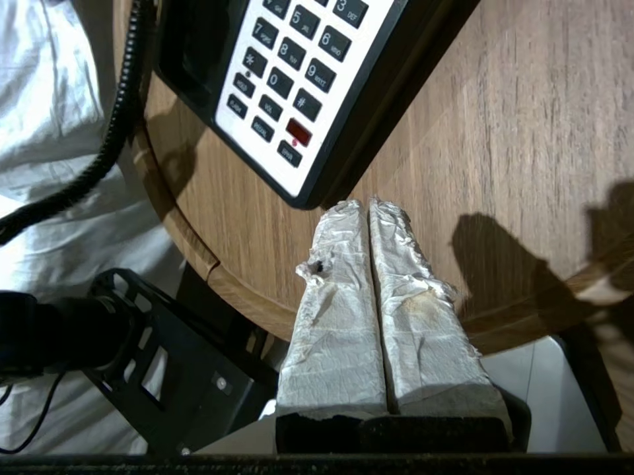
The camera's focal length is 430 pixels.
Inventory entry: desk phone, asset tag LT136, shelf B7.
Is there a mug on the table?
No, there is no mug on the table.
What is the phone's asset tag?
The phone's asset tag is LT136.
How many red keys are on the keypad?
There is one red key on the keypad.
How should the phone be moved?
Grip it by the sides of its body, keep clear of the buttons, and avoid pulling on the coiled cord.
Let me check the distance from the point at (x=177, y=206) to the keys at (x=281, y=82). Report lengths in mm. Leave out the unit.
162
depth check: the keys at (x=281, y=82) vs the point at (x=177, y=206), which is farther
point at (x=177, y=206)
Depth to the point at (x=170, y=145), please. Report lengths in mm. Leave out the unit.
325
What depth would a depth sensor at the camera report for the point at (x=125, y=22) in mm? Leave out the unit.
329
